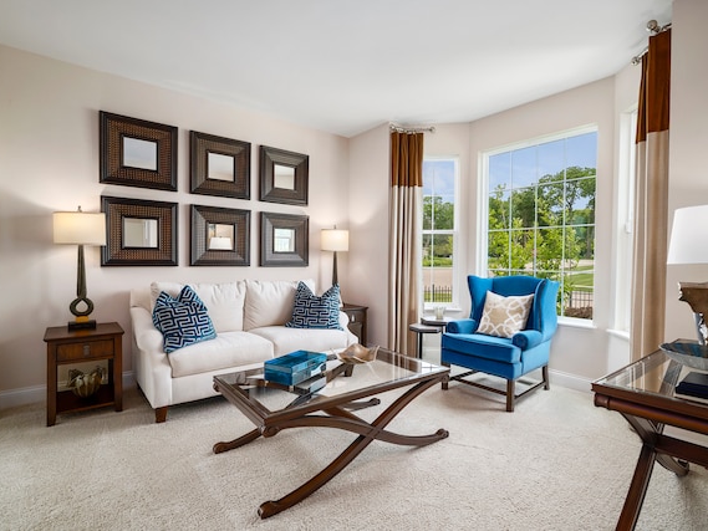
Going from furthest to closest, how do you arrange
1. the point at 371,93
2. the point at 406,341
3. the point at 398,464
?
the point at 406,341
the point at 371,93
the point at 398,464

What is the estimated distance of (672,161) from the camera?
87.6 inches

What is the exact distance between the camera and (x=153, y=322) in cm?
298

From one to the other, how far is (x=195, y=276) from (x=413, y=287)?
229 cm

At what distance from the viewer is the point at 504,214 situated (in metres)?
4.05

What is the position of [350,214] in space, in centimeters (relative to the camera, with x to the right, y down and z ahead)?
(-4, -65, 483)

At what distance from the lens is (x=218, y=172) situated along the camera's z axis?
386 centimetres

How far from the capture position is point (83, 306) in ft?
10.7

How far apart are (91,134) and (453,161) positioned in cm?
356

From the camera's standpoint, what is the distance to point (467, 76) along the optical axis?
3185mm

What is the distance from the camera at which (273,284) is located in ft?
12.7

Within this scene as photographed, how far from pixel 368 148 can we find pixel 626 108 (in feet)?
8.48

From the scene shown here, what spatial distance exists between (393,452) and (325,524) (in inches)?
27.9

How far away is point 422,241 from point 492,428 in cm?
236

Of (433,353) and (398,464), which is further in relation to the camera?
(433,353)

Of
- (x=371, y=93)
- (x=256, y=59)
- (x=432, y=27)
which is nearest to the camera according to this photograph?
(x=432, y=27)

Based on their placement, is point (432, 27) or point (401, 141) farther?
point (401, 141)

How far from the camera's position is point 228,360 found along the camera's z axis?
2905mm

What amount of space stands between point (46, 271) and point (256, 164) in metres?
2.07

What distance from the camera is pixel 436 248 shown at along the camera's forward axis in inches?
175

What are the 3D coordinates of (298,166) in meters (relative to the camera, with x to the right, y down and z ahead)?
(-0.64, -1.16, 4.41)

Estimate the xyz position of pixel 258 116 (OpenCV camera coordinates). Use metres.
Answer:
(-1.02, -1.61, 4.11)

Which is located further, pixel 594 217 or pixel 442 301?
pixel 442 301
